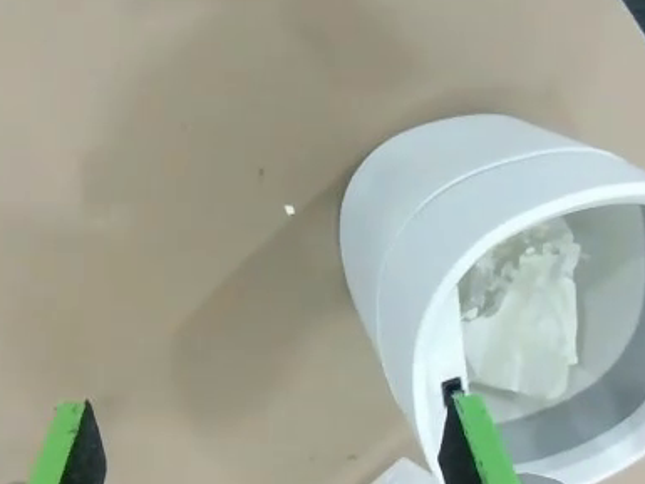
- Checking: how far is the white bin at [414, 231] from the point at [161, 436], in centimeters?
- 22.1cm.
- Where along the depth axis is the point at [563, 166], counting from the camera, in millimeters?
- 198mm.
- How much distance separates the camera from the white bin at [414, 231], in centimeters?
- 21.1cm.
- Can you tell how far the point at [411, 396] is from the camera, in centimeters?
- 19.7cm.
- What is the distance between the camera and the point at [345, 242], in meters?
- 0.288m.
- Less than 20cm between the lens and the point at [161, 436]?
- No.
